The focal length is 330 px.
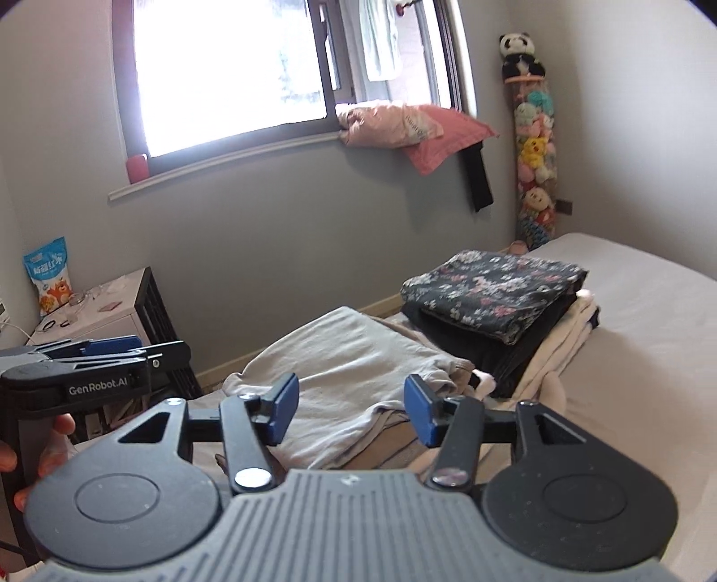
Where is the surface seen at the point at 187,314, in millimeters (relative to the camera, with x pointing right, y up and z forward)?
(-690, -62, 1267)

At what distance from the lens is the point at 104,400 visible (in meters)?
0.140

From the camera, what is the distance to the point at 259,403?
0.093 m

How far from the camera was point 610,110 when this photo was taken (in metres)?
1.231

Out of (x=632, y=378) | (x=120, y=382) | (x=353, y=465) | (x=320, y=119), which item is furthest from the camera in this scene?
(x=320, y=119)

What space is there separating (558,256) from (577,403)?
671 mm

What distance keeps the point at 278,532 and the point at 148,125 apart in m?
1.486

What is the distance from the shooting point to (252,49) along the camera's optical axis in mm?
1129

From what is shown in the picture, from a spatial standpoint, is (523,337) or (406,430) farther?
(523,337)

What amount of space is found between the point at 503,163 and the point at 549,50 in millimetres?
875

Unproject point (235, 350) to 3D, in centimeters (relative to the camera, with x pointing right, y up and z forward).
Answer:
(-53.7, -23.3, 143.8)

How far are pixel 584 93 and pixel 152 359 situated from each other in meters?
2.254

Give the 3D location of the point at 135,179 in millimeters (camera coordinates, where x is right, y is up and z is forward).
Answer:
(-815, 445, 989)

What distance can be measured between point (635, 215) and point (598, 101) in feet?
2.283

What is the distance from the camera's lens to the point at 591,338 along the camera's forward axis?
590 mm

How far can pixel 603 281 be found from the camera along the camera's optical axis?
77.4 cm

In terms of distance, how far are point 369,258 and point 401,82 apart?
1.674 meters

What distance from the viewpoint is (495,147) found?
5.682ft

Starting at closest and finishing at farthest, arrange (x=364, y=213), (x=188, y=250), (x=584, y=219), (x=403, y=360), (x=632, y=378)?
(x=403, y=360), (x=632, y=378), (x=188, y=250), (x=364, y=213), (x=584, y=219)

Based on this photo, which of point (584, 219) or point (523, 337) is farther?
point (584, 219)

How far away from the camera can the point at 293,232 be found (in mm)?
1378

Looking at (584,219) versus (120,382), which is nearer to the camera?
(120,382)

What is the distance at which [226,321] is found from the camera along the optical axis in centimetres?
136.6
